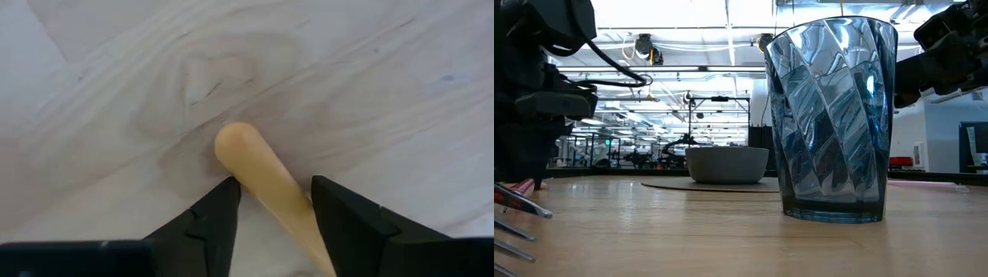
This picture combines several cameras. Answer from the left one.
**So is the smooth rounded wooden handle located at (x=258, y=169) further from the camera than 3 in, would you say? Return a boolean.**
true

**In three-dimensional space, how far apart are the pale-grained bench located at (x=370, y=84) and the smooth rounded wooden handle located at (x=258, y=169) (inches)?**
2.2 in

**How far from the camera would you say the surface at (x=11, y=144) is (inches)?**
4.3 in

